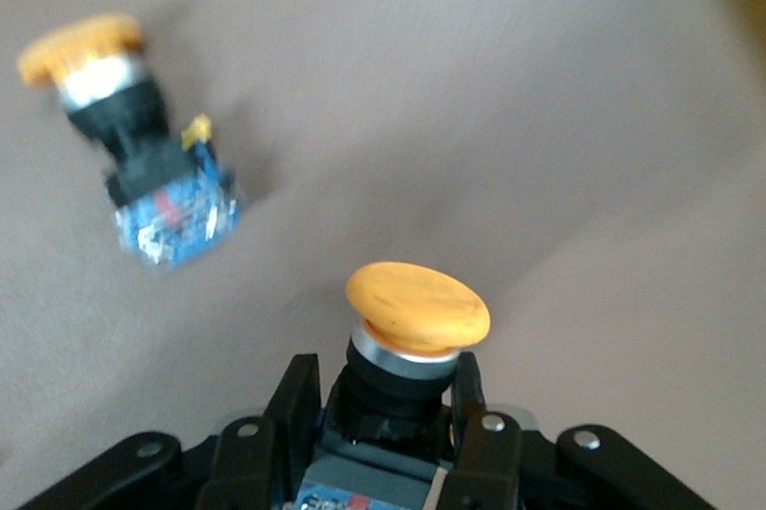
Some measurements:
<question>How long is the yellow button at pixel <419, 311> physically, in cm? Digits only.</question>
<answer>3.6</answer>
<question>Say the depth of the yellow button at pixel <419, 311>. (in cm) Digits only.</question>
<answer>12.6</answer>
